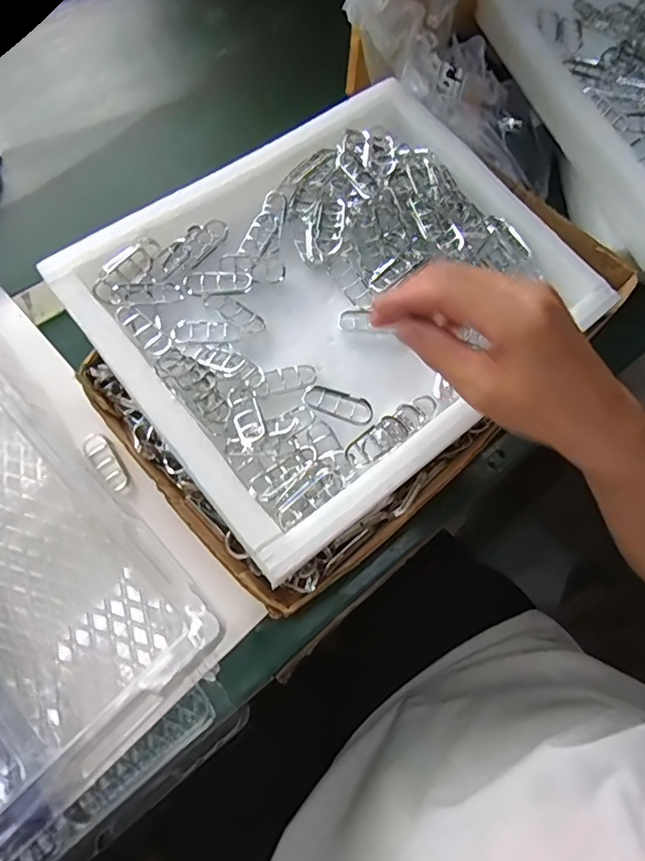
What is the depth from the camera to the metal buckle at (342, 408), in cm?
38.1
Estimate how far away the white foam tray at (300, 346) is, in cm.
40.4
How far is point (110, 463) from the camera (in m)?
0.41
